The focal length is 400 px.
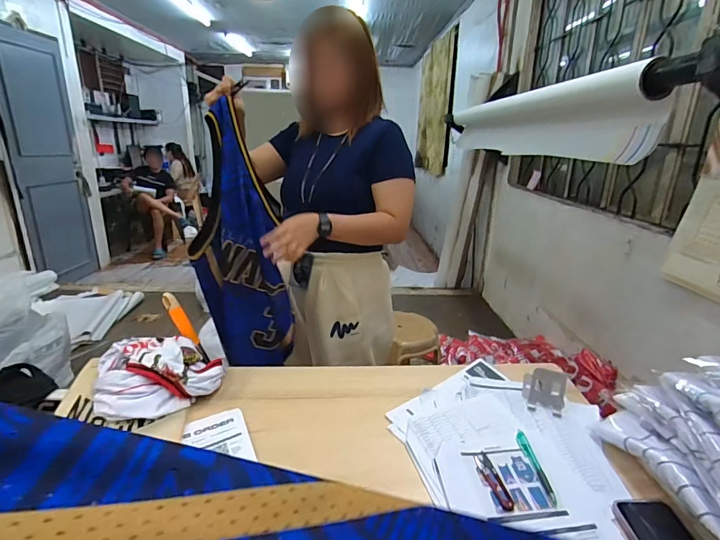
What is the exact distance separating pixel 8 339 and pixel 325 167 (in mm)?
1587

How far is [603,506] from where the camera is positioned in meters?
0.588

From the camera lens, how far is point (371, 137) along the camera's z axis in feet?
3.150

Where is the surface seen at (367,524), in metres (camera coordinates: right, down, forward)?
(0.004, 0.128, 0.202)

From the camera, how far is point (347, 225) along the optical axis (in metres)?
0.937

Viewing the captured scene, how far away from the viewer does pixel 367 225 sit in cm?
93.5

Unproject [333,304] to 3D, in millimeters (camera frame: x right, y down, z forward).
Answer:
(-66, 88, 1013)

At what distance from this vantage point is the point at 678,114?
4.699 ft

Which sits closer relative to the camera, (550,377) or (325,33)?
(550,377)

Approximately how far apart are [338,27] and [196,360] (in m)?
0.824

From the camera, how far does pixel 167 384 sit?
0.744 metres

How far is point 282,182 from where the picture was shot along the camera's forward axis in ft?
3.553

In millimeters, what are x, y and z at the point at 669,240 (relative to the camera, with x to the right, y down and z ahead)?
(1031, -97, 1335)

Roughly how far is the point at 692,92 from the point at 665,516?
1423 millimetres

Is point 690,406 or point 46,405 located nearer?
point 690,406

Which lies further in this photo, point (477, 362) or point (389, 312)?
point (389, 312)

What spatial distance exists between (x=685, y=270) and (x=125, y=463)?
1.581 metres

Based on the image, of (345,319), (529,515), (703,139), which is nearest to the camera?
(529,515)

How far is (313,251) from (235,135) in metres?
0.311

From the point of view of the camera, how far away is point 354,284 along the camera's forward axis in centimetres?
101.3

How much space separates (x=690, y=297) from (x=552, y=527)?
1088 mm

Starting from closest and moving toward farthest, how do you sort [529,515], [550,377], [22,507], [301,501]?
[22,507] → [301,501] → [529,515] → [550,377]

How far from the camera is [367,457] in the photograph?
68.9 centimetres
